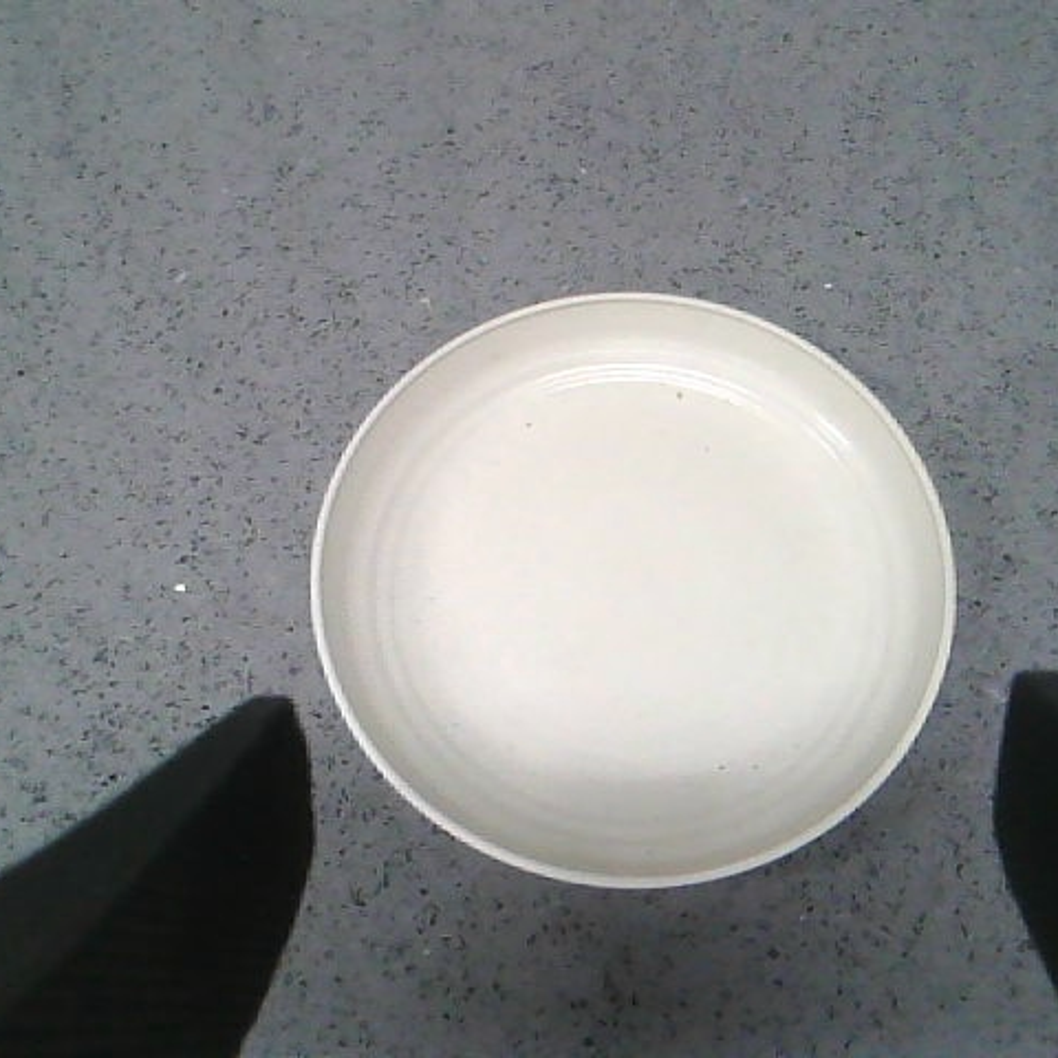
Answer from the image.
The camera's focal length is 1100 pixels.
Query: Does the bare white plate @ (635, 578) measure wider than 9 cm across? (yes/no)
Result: yes
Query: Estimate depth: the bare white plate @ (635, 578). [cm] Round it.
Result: 35 cm, roughly.
